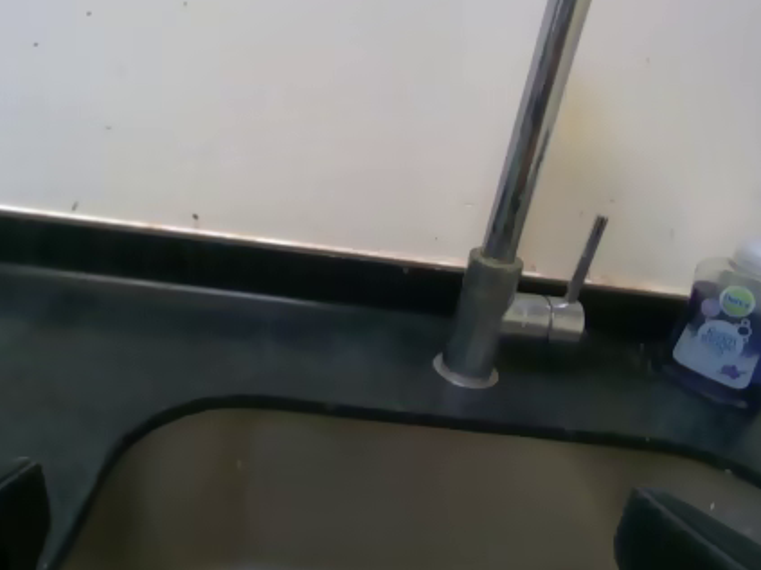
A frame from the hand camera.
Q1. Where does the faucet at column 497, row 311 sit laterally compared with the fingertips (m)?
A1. right 0.110

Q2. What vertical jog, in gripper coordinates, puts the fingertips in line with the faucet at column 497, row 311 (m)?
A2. down 0.129

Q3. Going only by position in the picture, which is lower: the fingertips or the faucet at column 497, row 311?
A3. the fingertips

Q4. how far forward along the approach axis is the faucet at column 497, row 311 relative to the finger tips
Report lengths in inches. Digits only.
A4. 11.3

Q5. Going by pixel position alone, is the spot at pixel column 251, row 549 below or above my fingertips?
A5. below

